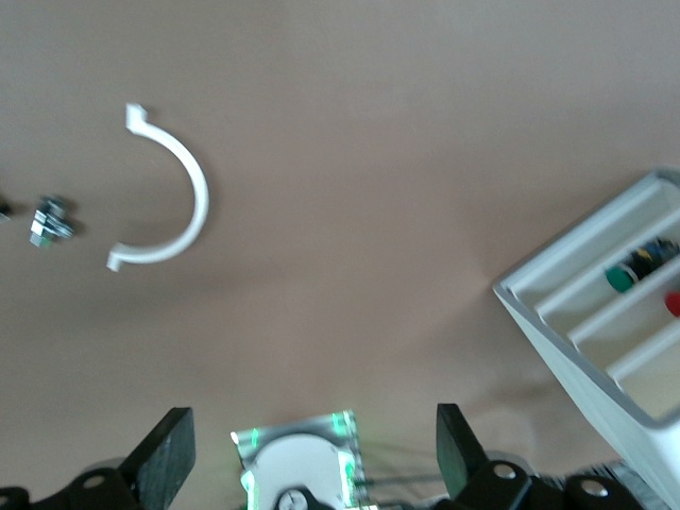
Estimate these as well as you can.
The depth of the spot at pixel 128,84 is 43.7 cm.
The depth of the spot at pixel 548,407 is 72.6 cm.
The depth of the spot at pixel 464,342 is 64.1 cm.
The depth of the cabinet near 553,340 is 47.6 cm.
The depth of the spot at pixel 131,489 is 10.7 cm.
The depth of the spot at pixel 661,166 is 56.0 cm.
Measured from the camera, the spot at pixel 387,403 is 67.0 cm away.
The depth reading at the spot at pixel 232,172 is 49.0 cm.
